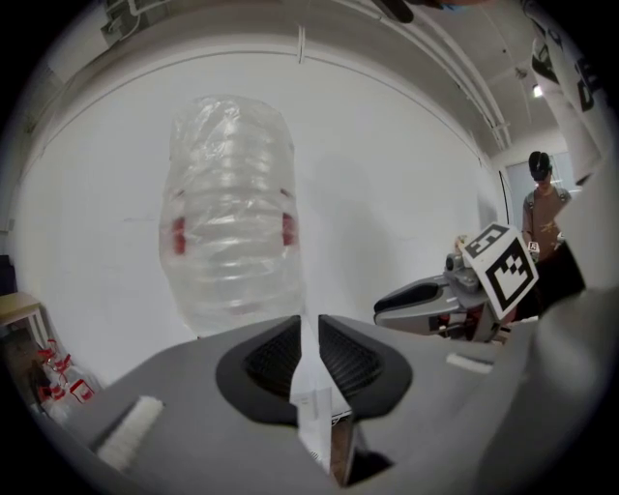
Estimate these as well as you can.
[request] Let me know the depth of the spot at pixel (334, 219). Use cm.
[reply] The spot at pixel (334, 219) sits about 49.6 centimeters away.
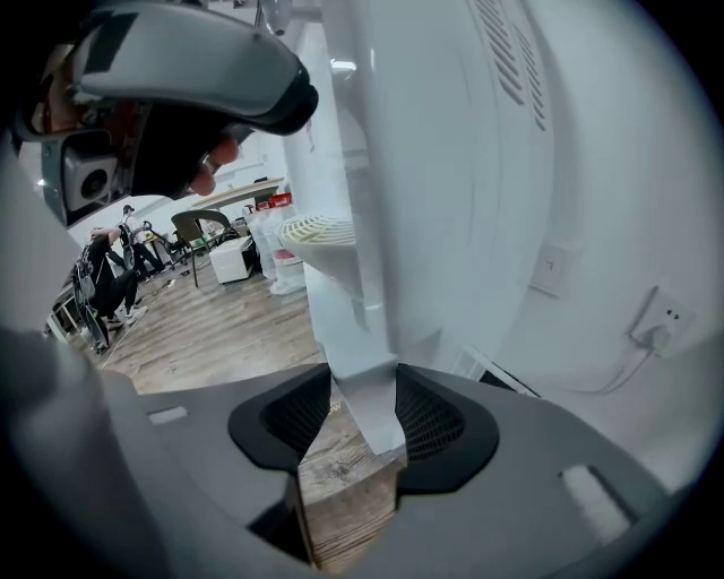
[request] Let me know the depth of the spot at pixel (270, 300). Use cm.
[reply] The spot at pixel (270, 300) sits about 88.1 centimeters away.
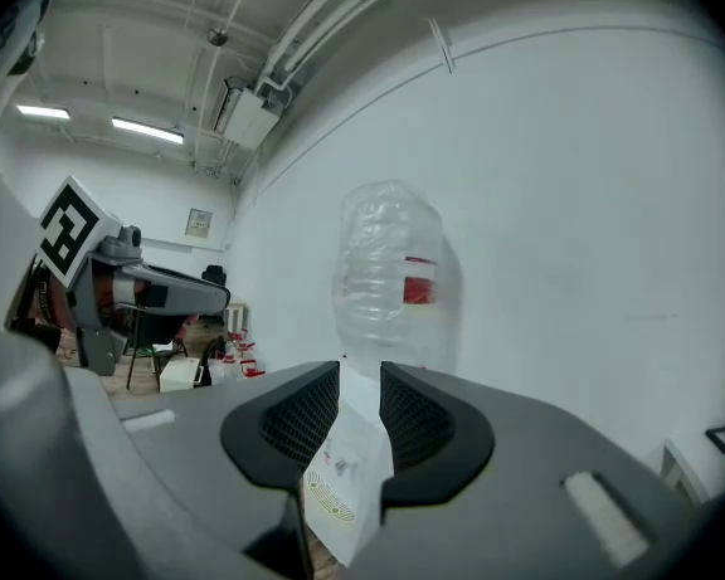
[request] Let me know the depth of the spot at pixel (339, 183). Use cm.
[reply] The spot at pixel (339, 183) sits about 93.0 centimeters away.
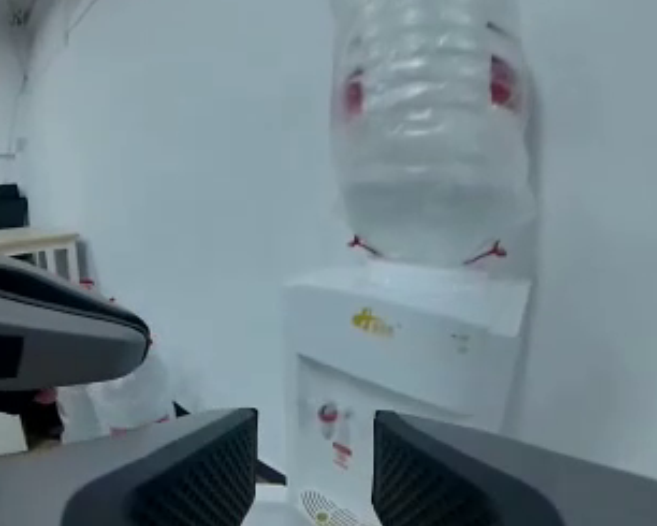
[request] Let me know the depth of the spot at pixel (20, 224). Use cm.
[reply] The spot at pixel (20, 224) sits about 260.9 centimeters away.
